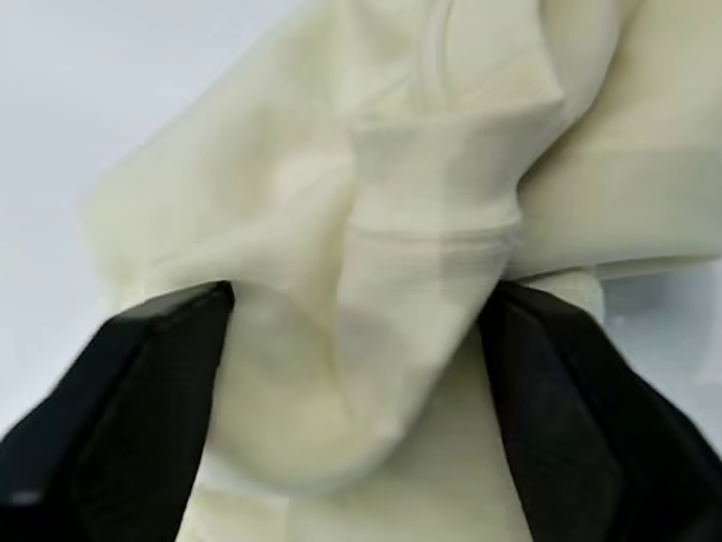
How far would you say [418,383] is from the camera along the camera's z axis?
77mm

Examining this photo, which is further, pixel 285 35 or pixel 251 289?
pixel 285 35

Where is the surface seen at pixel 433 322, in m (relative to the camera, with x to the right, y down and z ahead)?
(0.012, 0.009, 0.076)

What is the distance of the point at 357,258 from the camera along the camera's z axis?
8.3 centimetres

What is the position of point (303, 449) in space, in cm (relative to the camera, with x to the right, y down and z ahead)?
(-1.1, 3.5, 8.8)

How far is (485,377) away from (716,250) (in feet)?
0.169

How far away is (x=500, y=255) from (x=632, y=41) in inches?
2.13

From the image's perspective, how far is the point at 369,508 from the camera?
3.46 inches

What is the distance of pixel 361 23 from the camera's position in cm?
13.0

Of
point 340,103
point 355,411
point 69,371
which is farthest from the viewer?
point 340,103

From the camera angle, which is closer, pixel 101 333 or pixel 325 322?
pixel 101 333

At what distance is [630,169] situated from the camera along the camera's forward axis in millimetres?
81

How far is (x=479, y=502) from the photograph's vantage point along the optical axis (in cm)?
8.1

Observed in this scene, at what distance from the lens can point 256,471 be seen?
0.295ft

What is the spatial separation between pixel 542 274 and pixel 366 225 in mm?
37

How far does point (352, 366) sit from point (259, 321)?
2.3cm

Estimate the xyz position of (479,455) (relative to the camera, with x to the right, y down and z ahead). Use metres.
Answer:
(0.022, 0.034, 0.083)

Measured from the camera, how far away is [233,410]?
94 millimetres

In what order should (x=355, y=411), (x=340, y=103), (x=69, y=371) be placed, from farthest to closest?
(x=340, y=103), (x=355, y=411), (x=69, y=371)

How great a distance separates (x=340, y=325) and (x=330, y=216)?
0.94 inches

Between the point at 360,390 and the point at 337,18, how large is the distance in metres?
0.106

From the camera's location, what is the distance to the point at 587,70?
0.272 feet
